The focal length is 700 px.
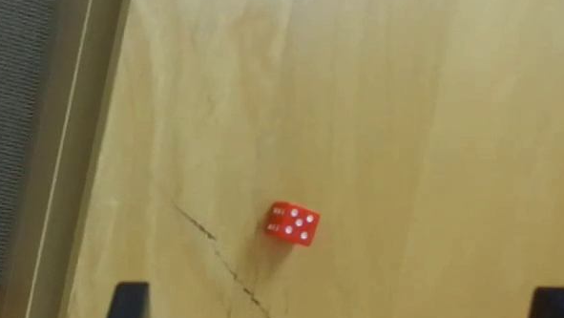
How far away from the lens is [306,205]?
12.20 inches

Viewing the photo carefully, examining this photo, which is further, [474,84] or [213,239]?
[474,84]

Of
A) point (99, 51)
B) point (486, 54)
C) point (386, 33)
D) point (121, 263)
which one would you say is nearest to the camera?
point (121, 263)

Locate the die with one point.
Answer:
[294,224]

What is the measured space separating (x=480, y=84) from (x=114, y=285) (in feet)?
0.638

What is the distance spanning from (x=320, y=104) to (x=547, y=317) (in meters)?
0.173

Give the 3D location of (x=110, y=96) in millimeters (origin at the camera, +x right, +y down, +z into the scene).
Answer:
(-69, -25, 277)

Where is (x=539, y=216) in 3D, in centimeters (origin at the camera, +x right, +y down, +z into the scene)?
(12.6, 2.9, 36.0)

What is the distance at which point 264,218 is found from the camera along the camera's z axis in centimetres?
30.2

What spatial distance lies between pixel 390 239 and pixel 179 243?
100 mm

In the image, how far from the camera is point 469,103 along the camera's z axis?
34.4 cm

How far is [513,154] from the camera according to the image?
354 mm

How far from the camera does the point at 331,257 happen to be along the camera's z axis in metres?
0.315

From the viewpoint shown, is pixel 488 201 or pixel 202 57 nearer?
pixel 202 57

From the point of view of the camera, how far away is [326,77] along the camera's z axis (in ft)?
1.033

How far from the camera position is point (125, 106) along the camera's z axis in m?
0.279

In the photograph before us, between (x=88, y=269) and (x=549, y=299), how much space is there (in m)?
0.178

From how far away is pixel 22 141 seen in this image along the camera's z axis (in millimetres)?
1035
